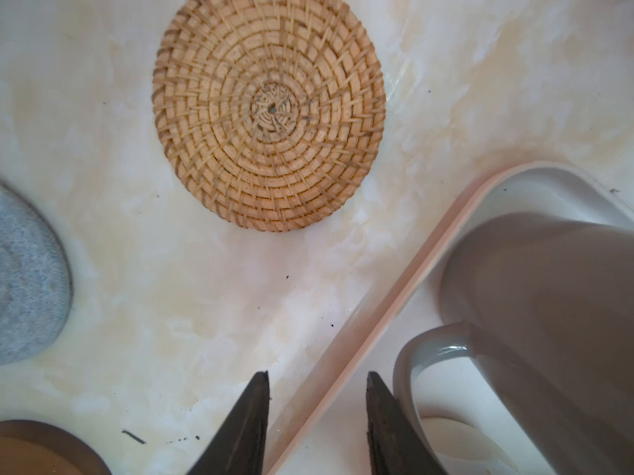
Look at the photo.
**What's the camera's distance to pixel (87, 178)? Answer in centimeters. A rough figure will do. Return JSON.**
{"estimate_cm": 14}

**What's the camera's distance to pixel (142, 377)? Answer in centimeters. A rough figure will do. Return JSON.**
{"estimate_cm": 16}

**What's the camera's distance to the rattan coaster near (269, 115)? Answer in centimeters. A rough figure will do. Return JSON.**
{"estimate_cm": 12}

**What's the camera's distance to pixel (303, 58)? Answer in centimeters. A rough figure will do. Return JSON.**
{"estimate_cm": 12}

**What's the camera's distance to pixel (131, 113)? Answer in centimeters. A rough figure will do. Return JSON.**
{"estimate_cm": 13}

**What's the camera's distance to pixel (407, 423)? Answer in centimeters. A rough figure will do. Return JSON.**
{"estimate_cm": 7}

